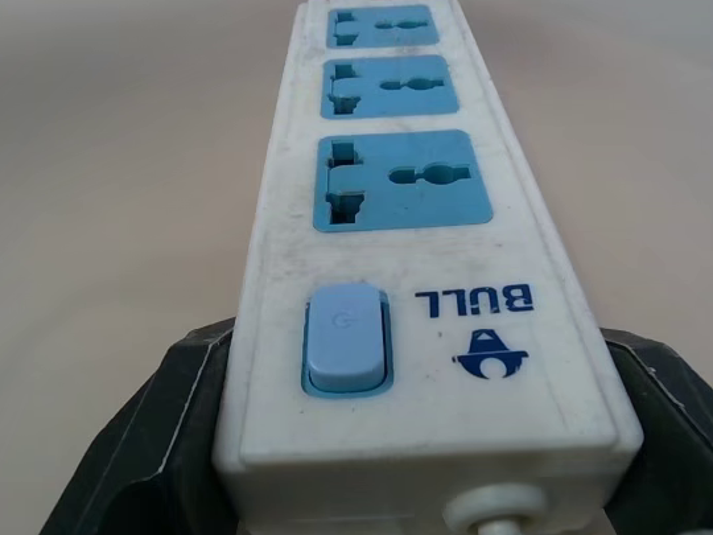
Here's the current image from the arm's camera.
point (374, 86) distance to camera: 0.135 m.
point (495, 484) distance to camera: 0.068 m.
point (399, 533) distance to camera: 0.076 m.
